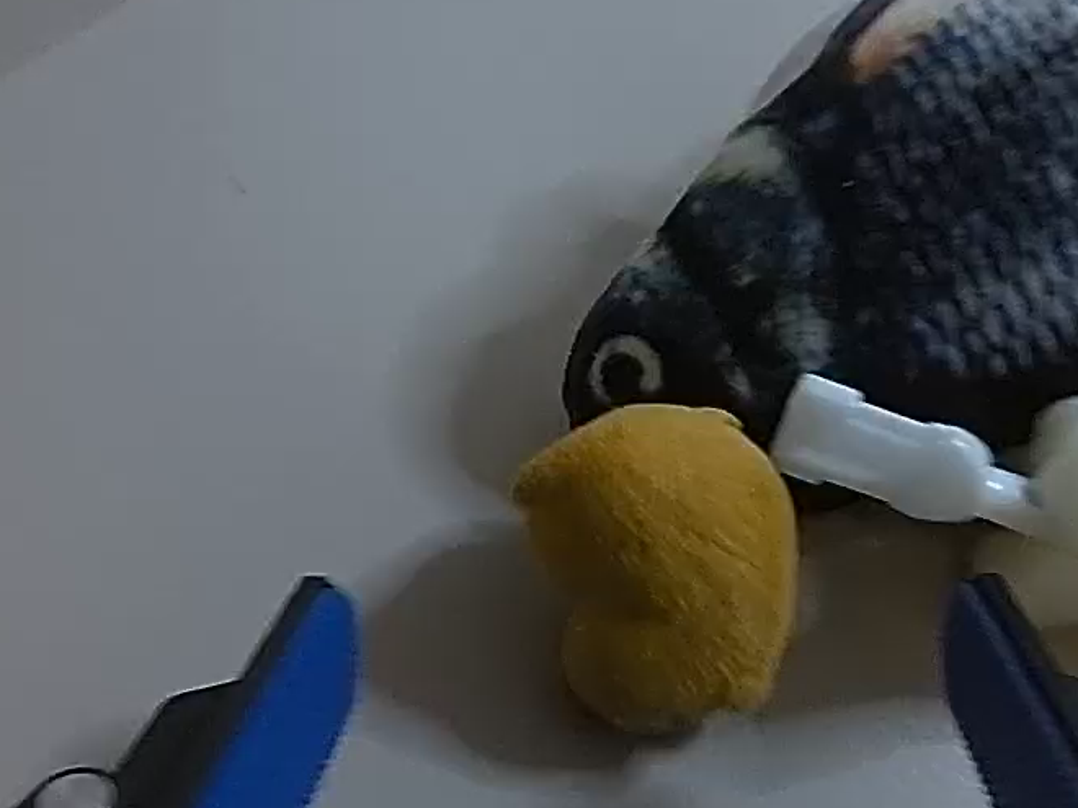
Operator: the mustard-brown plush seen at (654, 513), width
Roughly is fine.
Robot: ~3 centimeters.
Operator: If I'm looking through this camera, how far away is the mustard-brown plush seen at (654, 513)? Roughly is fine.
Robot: ~13 centimeters.
